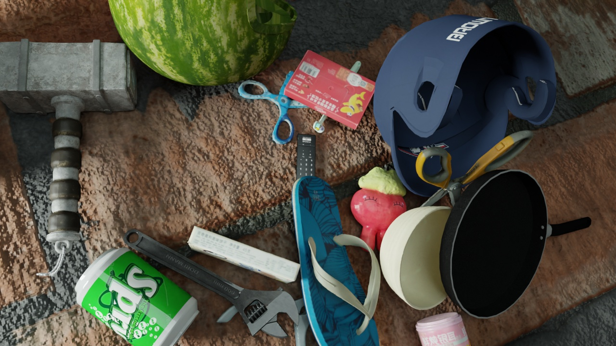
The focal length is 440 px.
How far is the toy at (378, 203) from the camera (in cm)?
68.6
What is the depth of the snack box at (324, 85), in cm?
72.7
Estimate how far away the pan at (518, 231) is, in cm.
69.2
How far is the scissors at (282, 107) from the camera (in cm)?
72.5
